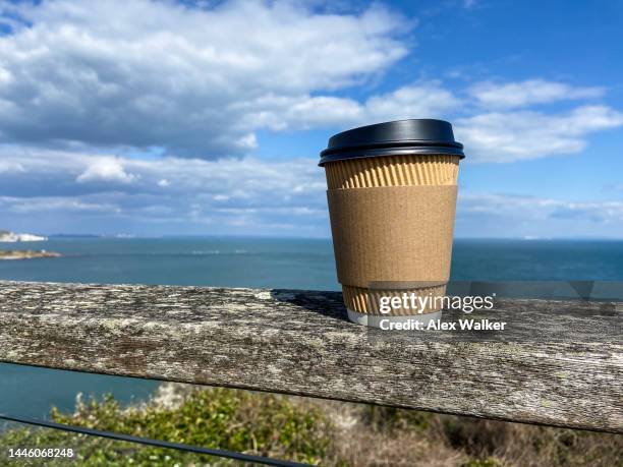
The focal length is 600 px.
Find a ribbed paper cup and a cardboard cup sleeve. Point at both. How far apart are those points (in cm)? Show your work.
Ribbed paper cup: at (382, 179), depth ≈ 35.7 cm
Cardboard cup sleeve: at (392, 239), depth ≈ 35.9 cm
Offset in the image plane ≈ 3.7 cm
Depth offset = 35.9 − 35.7 = 0.2 cm
Total distance = √(offset in the image plane² + depth offset²) = √(3.7² + 0.2²) = 3.7 cm
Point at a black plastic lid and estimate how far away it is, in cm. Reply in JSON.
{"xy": [393, 140], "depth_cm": 35.1}
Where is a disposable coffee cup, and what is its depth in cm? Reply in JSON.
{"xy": [392, 217], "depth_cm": 35.6}
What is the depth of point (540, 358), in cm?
31.2
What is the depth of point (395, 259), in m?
0.36
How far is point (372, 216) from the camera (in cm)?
35.9
